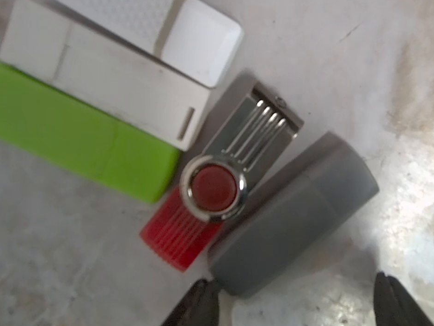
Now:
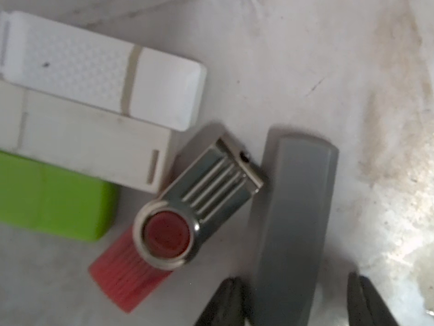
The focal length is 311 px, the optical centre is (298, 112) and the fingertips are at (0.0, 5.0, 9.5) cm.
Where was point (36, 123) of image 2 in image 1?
[76, 58]
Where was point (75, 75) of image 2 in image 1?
[115, 4]
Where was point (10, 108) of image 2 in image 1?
[52, 38]
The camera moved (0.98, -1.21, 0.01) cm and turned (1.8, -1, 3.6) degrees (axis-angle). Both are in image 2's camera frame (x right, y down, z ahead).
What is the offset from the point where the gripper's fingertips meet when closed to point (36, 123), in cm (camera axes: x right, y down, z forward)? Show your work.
Same point in image 1: (76, 58)
Lens distortion: small, but non-square pixels can throw off triangulation
Depth ~ 7.6 cm
Right of the camera = (x - centre x) * depth / focal length = (36 - 298) * 7.6 / 311 = -6.4 cm
Down from the camera = (y - centre y) * depth / focal length = (123 - 112) * 7.6 / 311 = 0.3 cm
Offset = (right, down, depth) - fingertips = (-6.4, 0.3, 7.6) - (0.0, 5.0, 9.5) = (-6.4, -4.7, -1.9) cm
Between the fingers? no
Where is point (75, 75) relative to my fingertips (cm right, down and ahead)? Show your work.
Same point in image 1: (115, 4)
Lens distortion: small, but non-square pixels can throw off triangulation
Depth ~ 7.6 cm
Right of the camera = (x - centre x) * depth / focal length = (75 - 298) * 7.6 / 311 = -5.4 cm
Down from the camera = (y - centre y) * depth / focal length = (75 - 112) * 7.6 / 311 = -0.9 cm
Offset = (right, down, depth) - fingertips = (-5.4, -0.9, 7.6) - (0.0, 5.0, 9.5) = (-5.4, -5.9, -1.9) cm
Between the fingers? no
